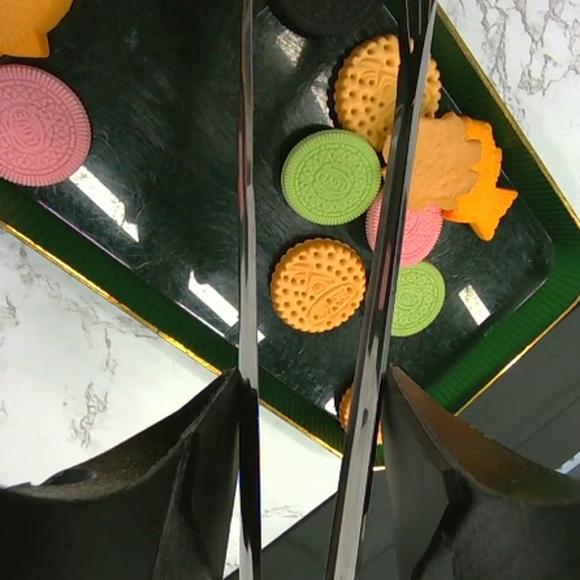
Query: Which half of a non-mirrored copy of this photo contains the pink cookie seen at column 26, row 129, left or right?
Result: left
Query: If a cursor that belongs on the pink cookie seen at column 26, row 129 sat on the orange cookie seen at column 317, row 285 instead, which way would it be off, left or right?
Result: right
